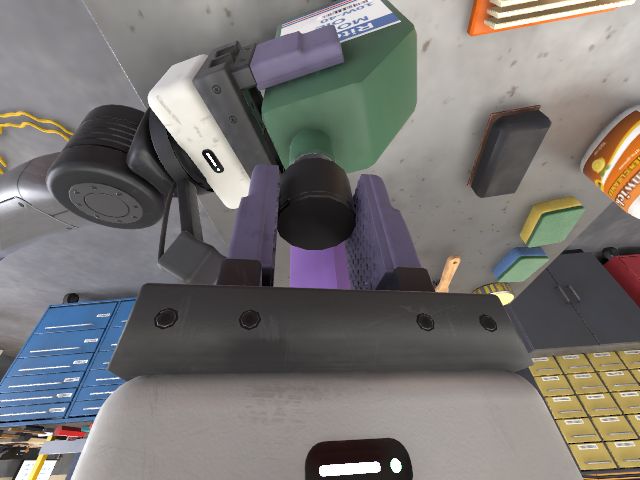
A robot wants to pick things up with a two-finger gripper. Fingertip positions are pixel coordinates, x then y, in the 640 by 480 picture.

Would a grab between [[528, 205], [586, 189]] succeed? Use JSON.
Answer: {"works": false, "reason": "slips"}

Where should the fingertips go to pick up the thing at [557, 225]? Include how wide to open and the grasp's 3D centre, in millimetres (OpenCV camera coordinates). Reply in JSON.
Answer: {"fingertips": [[524, 218], [581, 198]], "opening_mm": 86, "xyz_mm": [413, -55, 478]}

